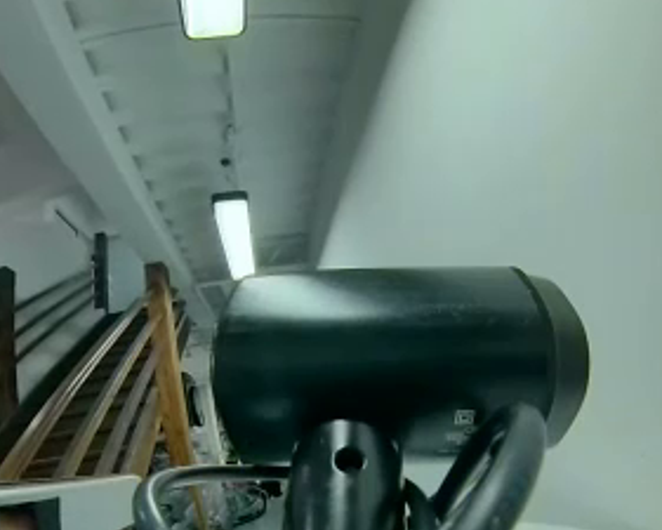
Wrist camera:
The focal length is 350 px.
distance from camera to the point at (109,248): 569.2 centimeters
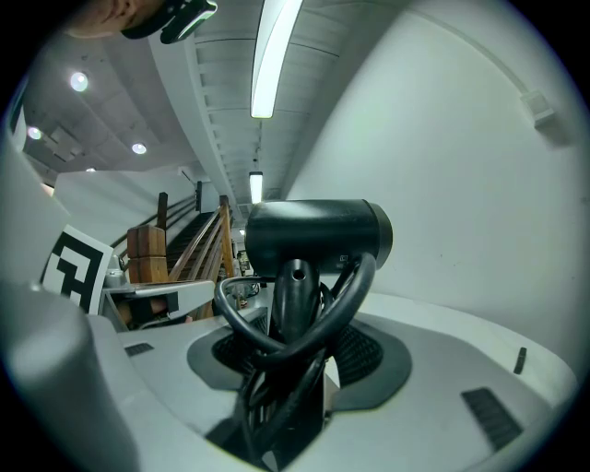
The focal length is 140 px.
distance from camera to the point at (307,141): 158.6 centimeters
